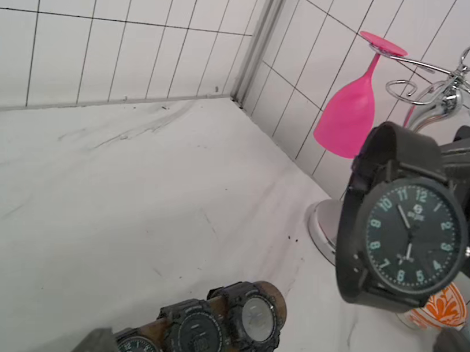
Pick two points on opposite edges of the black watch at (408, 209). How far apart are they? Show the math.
Physical size ≈ 6.3 cm
Edge pixels: (387, 309), (424, 135)
Apparent size = √((424 - 387)² + (309 - 135)²) = 178 px
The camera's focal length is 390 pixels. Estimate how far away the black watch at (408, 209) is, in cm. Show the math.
Distance from the camera = focal length × physical size / apparent size = 390 × 6.3 / 178 = 13.8 cm
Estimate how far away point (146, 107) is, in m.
0.713
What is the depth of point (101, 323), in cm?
37.9
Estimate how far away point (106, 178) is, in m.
0.531
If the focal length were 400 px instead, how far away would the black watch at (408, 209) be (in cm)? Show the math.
Distance from the camera = focal length × physical size / apparent size = 400 × 6.3 / 178 = 14.2 cm
